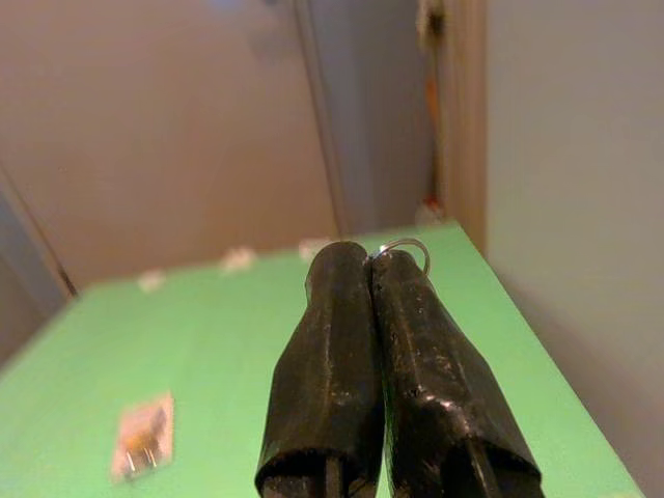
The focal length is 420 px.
1. how much behind the spot at 559,430 is the spot at 313,87
Answer in metres. Digits only.
0.796
2. how much behind the spot at 472,351 is the card @ 141,450
Answer in metres. Digits only.
0.286
3. how much behind the spot at 201,406 is the spot at 452,136
Answer in metres. Digits only.
0.467
4. Straight-line distance, the card @ 141,450 to the spot at 201,406 in metres? Digits only.
0.059
5. What is the direct line distance between the spot at 313,87 and the spot at 452,136 in metres? Digits only.
0.431
6. the depth at the spot at 309,20 in metres? Digits only.
1.030
